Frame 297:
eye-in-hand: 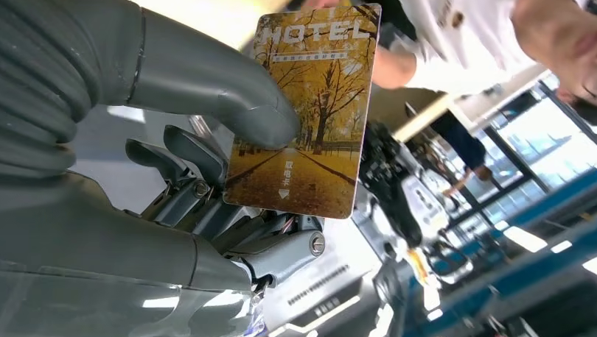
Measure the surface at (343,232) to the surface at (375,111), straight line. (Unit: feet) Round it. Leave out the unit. 16
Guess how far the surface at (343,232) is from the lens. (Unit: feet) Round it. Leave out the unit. 24
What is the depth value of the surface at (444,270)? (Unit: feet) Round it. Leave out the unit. 6
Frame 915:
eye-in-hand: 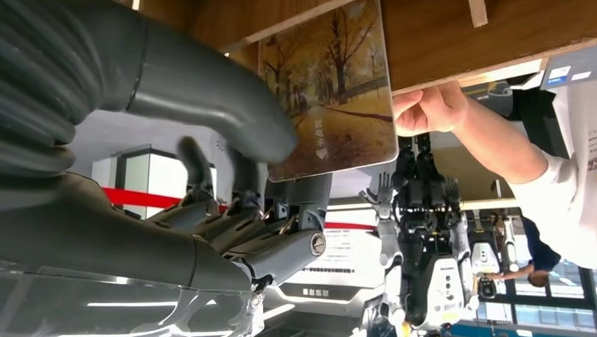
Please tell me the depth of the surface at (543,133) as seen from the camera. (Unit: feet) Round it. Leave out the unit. 3
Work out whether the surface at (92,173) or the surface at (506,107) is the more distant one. surface at (92,173)
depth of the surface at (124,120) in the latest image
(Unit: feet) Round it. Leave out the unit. 8
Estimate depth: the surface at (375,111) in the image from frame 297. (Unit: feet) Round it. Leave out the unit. 10
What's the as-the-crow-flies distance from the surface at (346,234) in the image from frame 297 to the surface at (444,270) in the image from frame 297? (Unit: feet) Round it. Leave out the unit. 18
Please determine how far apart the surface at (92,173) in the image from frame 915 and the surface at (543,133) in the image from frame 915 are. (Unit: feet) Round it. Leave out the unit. 14
